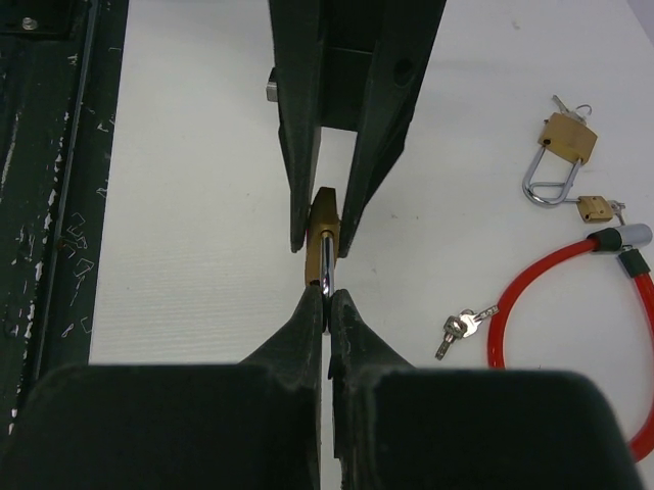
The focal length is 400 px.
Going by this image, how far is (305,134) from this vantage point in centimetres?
16.6

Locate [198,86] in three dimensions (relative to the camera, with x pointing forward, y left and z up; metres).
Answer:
(0.427, 0.141, 0.176)

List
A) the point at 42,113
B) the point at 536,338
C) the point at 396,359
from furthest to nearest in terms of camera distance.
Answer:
the point at 42,113
the point at 536,338
the point at 396,359

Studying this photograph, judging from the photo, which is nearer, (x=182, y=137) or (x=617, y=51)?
(x=182, y=137)

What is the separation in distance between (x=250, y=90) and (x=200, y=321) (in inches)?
10.05

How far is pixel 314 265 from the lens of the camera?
0.531ft

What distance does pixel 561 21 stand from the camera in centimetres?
55.1

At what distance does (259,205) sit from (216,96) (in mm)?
141

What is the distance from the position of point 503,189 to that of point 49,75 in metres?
0.486

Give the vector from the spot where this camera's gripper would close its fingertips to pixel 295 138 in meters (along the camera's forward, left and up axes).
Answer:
(0.017, 0.014, 0.065)

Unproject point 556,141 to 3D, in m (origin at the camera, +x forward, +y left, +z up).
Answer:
(0.442, -0.252, 0.121)

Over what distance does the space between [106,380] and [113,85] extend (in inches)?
19.09

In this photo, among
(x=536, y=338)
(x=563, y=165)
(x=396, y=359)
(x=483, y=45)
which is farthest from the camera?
(x=483, y=45)

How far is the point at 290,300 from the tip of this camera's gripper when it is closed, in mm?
200

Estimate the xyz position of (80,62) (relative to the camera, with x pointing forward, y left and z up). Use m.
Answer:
(0.426, 0.270, 0.201)

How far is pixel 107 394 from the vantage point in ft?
0.109

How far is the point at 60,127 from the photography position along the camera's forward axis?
0.384m

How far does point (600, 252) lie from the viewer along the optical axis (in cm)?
39.9

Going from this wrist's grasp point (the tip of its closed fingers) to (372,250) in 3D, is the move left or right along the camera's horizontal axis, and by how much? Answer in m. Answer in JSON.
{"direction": "right", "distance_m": 0.040}

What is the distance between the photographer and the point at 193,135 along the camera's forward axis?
15.80 inches

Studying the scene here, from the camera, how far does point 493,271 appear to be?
382mm

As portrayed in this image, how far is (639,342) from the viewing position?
1.216 ft

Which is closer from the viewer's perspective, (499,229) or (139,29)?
(499,229)

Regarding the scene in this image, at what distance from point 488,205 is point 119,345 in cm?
36.5

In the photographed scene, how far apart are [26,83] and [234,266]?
0.958ft

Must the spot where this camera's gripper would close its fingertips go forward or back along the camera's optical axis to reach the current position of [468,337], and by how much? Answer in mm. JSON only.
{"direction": "forward", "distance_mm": 202}

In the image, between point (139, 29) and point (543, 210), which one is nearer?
point (543, 210)
